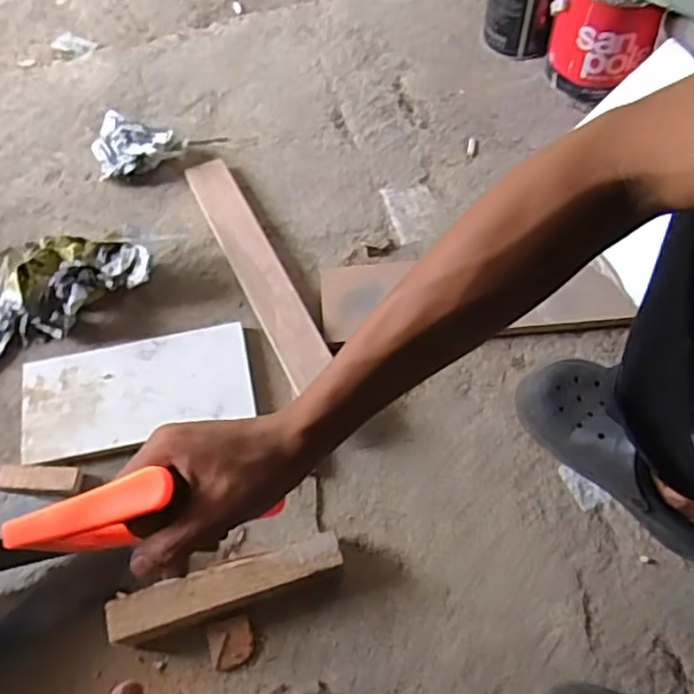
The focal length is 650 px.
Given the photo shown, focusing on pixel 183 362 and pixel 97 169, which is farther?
pixel 97 169

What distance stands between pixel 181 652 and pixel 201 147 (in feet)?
2.257

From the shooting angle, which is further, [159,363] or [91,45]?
[91,45]

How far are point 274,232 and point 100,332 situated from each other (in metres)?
0.264

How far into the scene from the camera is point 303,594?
26.56 inches

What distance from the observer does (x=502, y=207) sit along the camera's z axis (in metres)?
0.371

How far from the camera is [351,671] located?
63.6 cm

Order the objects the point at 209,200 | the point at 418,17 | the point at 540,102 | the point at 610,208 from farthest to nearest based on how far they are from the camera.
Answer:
the point at 418,17 → the point at 540,102 → the point at 209,200 → the point at 610,208

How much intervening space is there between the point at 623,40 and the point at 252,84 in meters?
0.548

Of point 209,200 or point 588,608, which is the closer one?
point 588,608

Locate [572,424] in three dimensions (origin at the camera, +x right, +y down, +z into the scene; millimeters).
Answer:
(244, 85, 692)

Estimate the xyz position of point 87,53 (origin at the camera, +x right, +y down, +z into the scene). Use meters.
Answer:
(-0.426, -0.480, 1.125)

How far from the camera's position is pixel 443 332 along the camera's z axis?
384 mm

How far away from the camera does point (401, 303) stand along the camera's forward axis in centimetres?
38.7

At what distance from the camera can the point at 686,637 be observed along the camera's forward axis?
0.636 m

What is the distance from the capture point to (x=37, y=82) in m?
1.078

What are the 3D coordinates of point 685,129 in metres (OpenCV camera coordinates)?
(0.168, -0.107, 0.326)

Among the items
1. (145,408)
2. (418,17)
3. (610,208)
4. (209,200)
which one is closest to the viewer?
(610,208)

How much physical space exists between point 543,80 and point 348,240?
1.415 feet

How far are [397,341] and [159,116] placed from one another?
79.7cm

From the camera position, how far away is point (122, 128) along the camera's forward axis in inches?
37.49

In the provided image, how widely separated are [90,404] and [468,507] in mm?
457

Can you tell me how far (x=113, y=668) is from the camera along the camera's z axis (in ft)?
2.128
